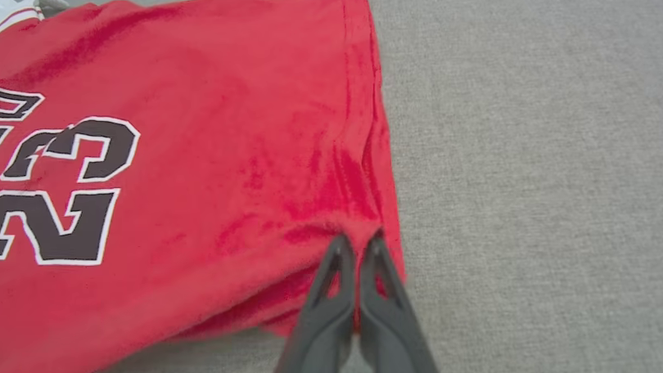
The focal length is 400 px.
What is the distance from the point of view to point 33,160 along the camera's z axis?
0.237 metres

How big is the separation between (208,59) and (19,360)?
189 mm

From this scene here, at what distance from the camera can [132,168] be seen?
0.227m

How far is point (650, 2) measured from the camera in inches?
10.53

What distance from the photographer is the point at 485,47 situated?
0.839ft

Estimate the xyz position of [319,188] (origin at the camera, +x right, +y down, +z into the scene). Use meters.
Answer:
(-0.005, 0.001, 0.202)

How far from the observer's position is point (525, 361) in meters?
0.153

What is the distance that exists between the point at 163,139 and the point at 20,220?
8.4 cm

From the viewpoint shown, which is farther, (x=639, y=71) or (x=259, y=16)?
(x=259, y=16)

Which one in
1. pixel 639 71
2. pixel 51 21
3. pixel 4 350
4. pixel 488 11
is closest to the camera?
pixel 4 350

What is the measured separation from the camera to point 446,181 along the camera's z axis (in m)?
0.202

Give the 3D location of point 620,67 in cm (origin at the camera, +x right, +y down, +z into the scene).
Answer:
(17.5, -7.3, 23.4)

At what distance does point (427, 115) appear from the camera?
228 millimetres

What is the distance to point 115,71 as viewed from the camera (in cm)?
27.3

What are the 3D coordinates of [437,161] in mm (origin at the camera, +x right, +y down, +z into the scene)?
(56, -13, 209)

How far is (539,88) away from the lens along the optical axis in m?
0.231

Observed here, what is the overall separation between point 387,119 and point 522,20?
0.126m

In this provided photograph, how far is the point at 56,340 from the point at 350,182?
0.488 ft

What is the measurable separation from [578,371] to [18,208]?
284mm

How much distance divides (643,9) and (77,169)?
37.2 centimetres

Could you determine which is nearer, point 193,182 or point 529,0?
point 193,182

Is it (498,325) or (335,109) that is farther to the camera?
(335,109)

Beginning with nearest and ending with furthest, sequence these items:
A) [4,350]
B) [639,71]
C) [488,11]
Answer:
[4,350], [639,71], [488,11]
